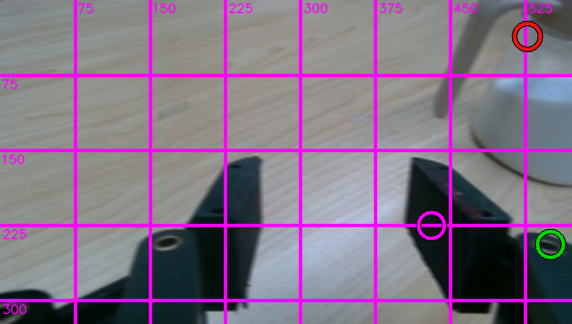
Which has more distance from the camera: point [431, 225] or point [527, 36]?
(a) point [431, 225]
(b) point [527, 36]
(b)
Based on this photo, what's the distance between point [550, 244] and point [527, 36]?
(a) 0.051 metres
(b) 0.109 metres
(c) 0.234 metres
(c)
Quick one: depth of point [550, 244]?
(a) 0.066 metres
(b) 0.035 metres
(a)
